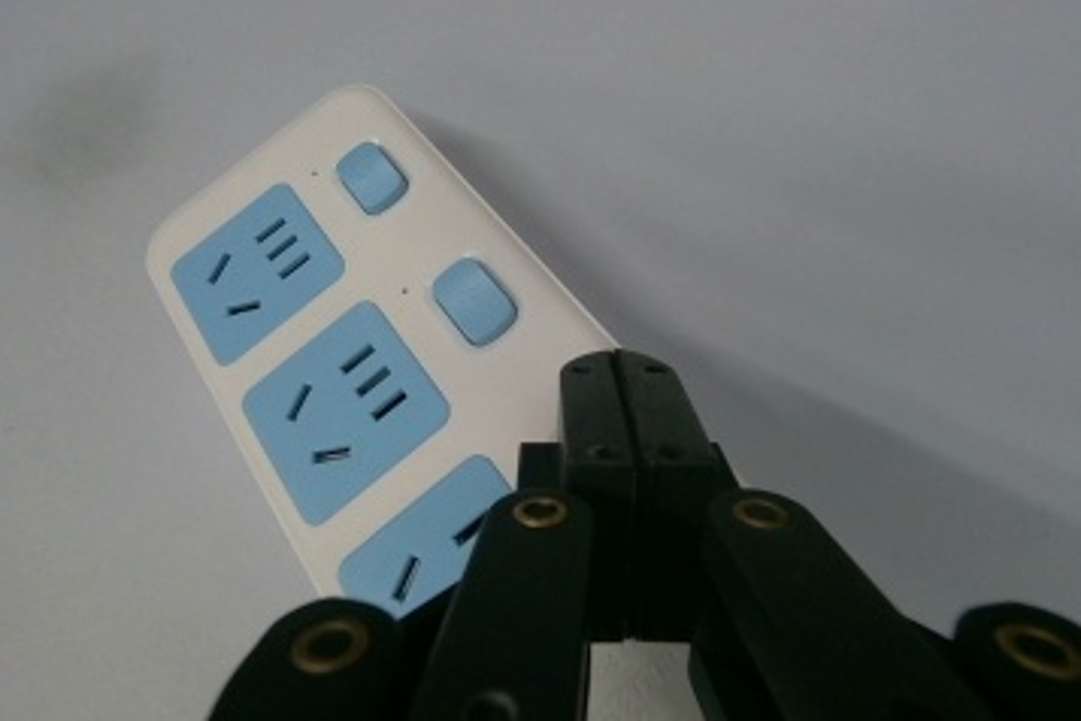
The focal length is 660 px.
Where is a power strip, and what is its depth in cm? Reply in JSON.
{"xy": [383, 325], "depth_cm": 13.2}
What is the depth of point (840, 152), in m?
0.155
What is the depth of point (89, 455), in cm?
17.2
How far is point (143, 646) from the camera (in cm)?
14.9
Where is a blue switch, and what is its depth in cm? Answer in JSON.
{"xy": [476, 304], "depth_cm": 12.8}
